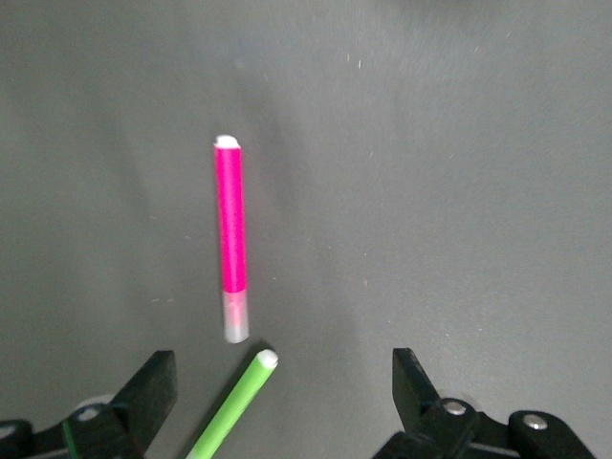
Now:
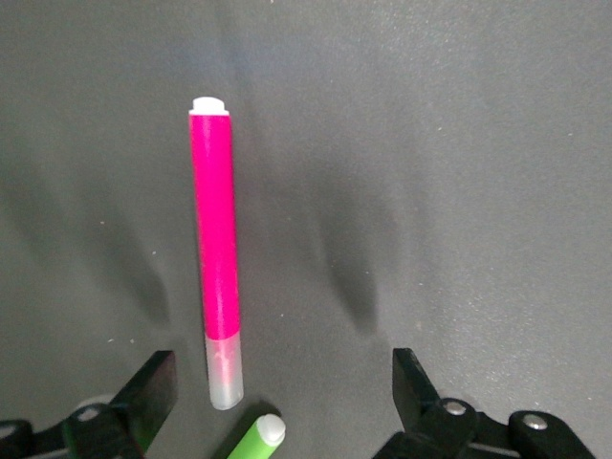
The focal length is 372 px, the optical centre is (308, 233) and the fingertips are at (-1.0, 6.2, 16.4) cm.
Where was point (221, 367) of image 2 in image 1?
[233, 313]
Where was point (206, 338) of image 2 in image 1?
[222, 292]
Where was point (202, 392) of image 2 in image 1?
[218, 330]
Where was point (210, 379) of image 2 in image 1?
[225, 321]
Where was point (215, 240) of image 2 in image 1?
[231, 227]
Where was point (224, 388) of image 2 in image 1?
[235, 328]
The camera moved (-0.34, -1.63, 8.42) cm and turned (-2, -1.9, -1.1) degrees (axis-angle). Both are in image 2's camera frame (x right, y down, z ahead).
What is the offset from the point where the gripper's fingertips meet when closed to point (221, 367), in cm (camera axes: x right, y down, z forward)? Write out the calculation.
In image 1: (233, 313)
Lens distortion: small
Corrected for the turn = (233, 313) rotated by (2, 1.9, 1.1) degrees = (245, 298)
Parallax in y = 298 − 367 = -69 px
Pixels from centre = 298 − 233 = 65 px
Depth = (focal length × move down − pixels from centre × move ahead) ÷ parallax = (372 × (-1.63) − 65 × 8.42) ÷ (-69) = (-606.36 − 547.3) ÷ (-69) = -1153.66 ÷ (-69) = 16.7 cm
Right of the camera = (x − centre x) × depth ÷ focal length = (221 − 308) × 16.7 ÷ 372 = -3.9 cm
Down from the camera = (y − centre y) × depth ÷ focal length = (367 − 233) × 16.7 ÷ 372 = 6.0 cm
Offset = (right, down, depth) − fingertips = (-3.9, 6.0, 16.7) − (-1.0, 6.2, 16.4) = (-2.9, -0.2, 0.3) cm
Between the fingers? maybe
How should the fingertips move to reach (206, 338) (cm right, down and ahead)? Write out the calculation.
In image 1: (222, 292)
Lens distortion: small
Corrected for the turn = (222, 292) rotated by (2, 1.9, 1.1) degrees = (234, 277)
Parallax in y = 277 − 338 = -61 px
Pixels from centre = 277 − 233 = 44 px
Depth = (focal length × move down − pixels from centre × move ahead) ÷ parallax = (372 × (-1.63) − 44 × 8.42) ÷ (-61) = (-606.36 − 370.48) ÷ (-61) = -976.84 ÷ (-61) = 16.0 cm
Right of the camera = (x − centre x) × depth ÷ focal length = (206 − 308) × 16.0 ÷ 372 = -4.4 cm
Down from the camera = (y − centre y) × depth ÷ focal length = (338 − 233) × 16.0 ÷ 372 = 4.5 cm
Offset = (right, down, depth) − fingertips = (-4.4, 4.5, 16.0) − (-1.0, 6.2, 16.4) = (-3.4, -1.7, -0.4) cm
Between the fingers? no
